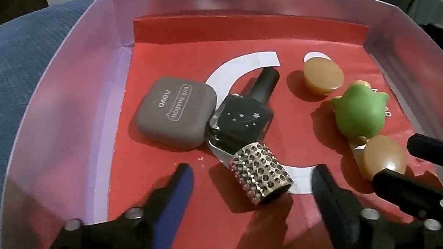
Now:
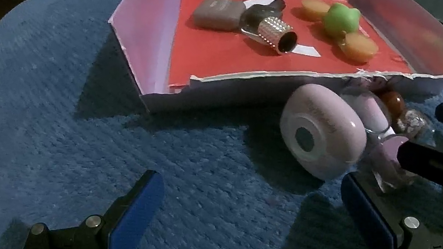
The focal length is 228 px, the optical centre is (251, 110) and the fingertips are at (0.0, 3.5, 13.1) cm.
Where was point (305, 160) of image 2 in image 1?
out of view
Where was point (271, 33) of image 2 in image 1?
[248, 188]
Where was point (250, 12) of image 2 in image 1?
[222, 125]
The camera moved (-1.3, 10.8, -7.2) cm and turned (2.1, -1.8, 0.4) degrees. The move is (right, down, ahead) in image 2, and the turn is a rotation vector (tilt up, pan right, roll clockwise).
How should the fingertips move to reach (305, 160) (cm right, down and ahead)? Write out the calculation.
Same point in image 1: out of view, so can't triangulate
Estimated depth ≈ 11.8 cm
Right of the camera ≈ 2.9 cm
Down from the camera ≈ 2.7 cm
From the fingertips = (right, down, depth) − fingertips = (2.9, 2.7, 11.8) − (0.0, 3.5, 13.1) = (2.9, -0.8, -1.3) cm
Would closing now pinch that exact spot? maybe
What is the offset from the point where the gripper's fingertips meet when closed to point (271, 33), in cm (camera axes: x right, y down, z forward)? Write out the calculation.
Same point in image 1: (248, 188)
Lens distortion: small
With the camera's turn undone = (248, 188) rotated by (-2.1, 1.8, -0.4) degrees = (256, 197)
Parallax in y = 197 − 33 = 164 px
Pixels from centre = 197 − 110 = 87 px
Depth = (focal length × move down − pixels from centre × move ahead) ÷ parallax = (228 × 10.8 − 87 × (-7.2)) ÷ 164 = (2462.4 − (-626.4)) ÷ 164 = 3088.8 ÷ 164 = 18.8 cm
Right of the camera ≈ 1.8 cm
Down from the camera ≈ -6.6 cm
From the fingertips = (right, down, depth) − fingertips = (1.8, -6.6, 18.8) − (0.0, 3.5, 13.1) = (1.8, -10.1, 5.7) cm
Would closing now pinch that exact spot? no
